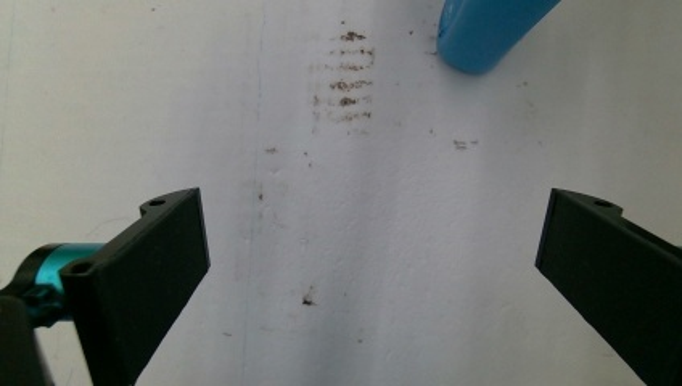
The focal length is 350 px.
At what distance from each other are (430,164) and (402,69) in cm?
6.7

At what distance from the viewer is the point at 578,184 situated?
0.229 meters

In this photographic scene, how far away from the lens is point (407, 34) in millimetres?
237

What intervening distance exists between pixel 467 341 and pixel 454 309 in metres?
0.022

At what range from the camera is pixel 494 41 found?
7.49 inches

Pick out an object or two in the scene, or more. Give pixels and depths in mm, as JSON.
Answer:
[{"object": "scuffed brown stain", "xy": [349, 86], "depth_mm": 236}]

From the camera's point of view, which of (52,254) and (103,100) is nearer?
(52,254)

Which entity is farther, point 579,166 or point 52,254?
point 579,166

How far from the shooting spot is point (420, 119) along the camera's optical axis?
0.234 metres

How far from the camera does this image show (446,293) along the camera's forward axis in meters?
0.228

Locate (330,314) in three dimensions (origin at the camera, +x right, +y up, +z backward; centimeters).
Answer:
(-0.7, -8.0, -22.9)

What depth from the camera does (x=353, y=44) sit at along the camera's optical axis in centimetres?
23.8

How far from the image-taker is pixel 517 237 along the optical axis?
22.8 cm

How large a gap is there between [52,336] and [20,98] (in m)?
0.166

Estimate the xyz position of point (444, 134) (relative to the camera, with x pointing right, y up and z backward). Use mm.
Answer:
(69, 39, -233)

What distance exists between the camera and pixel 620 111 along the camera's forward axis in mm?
230

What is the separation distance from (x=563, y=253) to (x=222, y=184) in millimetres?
201
